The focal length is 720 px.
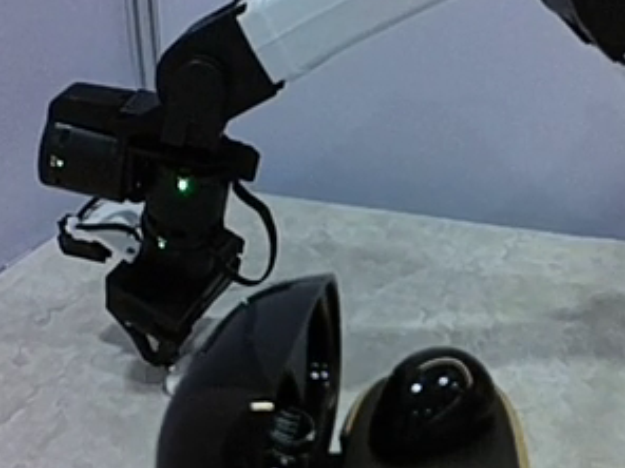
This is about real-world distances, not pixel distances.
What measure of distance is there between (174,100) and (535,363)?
1.115 ft

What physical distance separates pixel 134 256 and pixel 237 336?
45.6 centimetres

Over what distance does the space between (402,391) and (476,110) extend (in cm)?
73.4

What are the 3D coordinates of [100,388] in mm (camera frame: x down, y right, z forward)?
(122, -171, 551)

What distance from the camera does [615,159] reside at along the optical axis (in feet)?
2.42

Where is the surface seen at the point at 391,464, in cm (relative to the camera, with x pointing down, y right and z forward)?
(2.7, 0.9, 8.0)

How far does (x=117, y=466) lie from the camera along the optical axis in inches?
18.51

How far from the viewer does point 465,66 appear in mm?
770

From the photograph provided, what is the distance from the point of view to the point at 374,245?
2.427 feet

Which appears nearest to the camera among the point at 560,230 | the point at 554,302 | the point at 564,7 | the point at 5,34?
the point at 564,7

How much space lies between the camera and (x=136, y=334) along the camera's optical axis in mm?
538

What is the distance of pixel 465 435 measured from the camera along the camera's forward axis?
84mm

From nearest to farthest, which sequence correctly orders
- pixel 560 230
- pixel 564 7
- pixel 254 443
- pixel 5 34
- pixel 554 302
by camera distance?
pixel 254 443 → pixel 564 7 → pixel 554 302 → pixel 5 34 → pixel 560 230

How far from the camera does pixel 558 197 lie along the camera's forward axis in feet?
2.58

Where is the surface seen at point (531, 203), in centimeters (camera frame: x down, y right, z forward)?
(-3.5, 25.1, 80.2)

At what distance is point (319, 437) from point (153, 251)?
41.8cm

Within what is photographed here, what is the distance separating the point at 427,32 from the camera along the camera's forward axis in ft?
2.54

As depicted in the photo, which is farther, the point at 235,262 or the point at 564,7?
the point at 235,262

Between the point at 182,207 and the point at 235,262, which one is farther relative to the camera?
the point at 235,262

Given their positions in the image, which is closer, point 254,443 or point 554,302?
point 254,443

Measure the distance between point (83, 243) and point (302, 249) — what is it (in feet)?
0.87

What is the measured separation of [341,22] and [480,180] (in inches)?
18.03

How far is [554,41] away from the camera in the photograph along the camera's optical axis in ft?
2.34
